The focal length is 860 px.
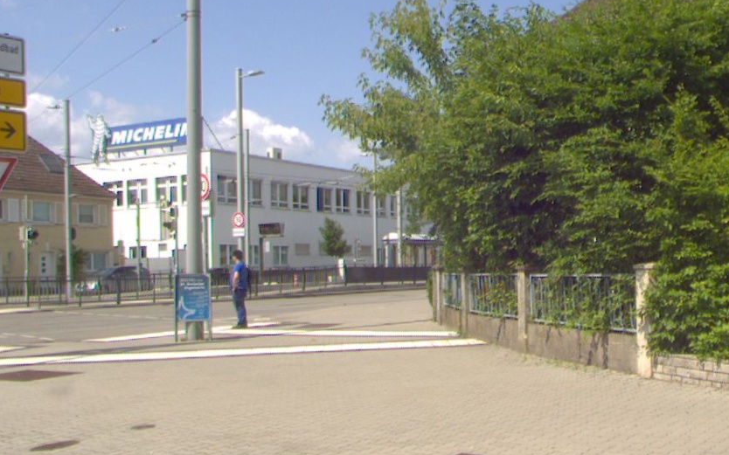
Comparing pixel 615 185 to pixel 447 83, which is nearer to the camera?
pixel 615 185

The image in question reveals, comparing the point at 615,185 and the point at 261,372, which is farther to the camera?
the point at 261,372

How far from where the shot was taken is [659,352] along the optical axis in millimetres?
9074

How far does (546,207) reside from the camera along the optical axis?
12.1 meters

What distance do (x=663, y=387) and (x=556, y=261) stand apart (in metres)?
3.25

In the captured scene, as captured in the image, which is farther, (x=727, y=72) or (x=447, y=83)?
(x=447, y=83)

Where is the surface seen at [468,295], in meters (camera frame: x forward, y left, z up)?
(15.31, -1.89, -1.17)

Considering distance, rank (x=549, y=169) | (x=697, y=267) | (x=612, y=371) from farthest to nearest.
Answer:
(x=549, y=169) > (x=612, y=371) > (x=697, y=267)

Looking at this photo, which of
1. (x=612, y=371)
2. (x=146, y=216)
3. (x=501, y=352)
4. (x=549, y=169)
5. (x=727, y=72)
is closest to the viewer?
(x=727, y=72)

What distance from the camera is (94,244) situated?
5829cm

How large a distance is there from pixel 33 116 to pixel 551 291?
900 centimetres

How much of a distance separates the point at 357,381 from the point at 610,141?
157 inches

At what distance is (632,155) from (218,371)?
6048mm

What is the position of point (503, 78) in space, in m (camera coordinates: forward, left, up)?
(11.41, -1.87, 1.92)

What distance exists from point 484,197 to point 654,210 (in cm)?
385

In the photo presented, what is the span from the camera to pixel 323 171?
78660 mm

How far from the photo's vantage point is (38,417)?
868cm

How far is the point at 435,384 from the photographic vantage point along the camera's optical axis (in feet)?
31.6

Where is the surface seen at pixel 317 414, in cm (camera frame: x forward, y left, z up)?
(808, 41, -168)

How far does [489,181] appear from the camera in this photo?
1267cm

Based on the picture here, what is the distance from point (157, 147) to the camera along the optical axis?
70.8m

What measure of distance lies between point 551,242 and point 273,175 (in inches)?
2453

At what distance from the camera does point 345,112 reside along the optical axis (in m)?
16.2
